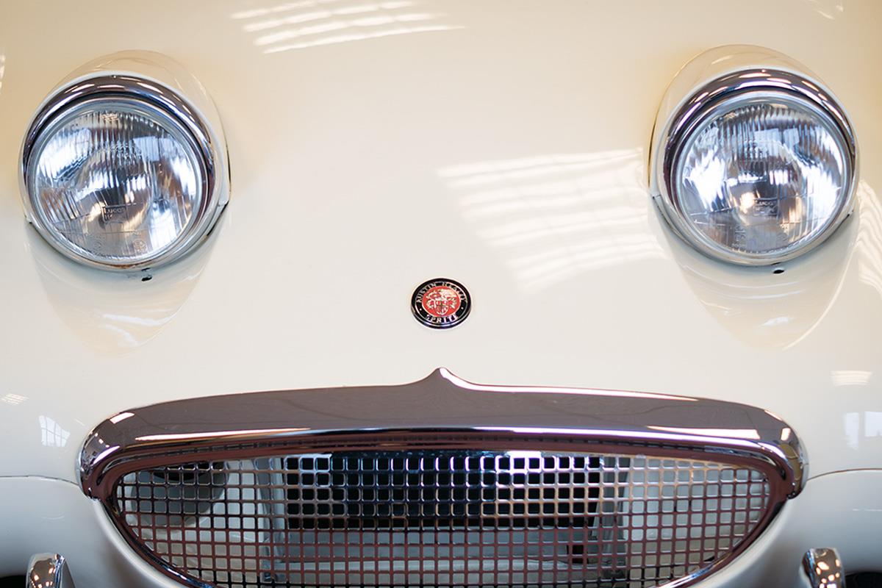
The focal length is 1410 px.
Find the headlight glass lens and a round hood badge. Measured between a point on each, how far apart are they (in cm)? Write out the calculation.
Headlight glass lens: at (115, 181), depth ≈ 138.5 cm
Round hood badge: at (441, 303), depth ≈ 139.2 cm
Offset in the image plane ≈ 34.2 cm
Depth offset = 139.2 − 138.5 = 0.7 cm
Distance = √(offset in the image plane² + depth offset²) = √(34.2² + 0.7²) = 34.2 cm
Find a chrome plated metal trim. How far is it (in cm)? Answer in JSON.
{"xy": [435, 416], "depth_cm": 132.1}
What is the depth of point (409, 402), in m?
1.333
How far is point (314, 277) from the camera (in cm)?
141.9
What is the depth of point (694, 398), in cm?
134.9
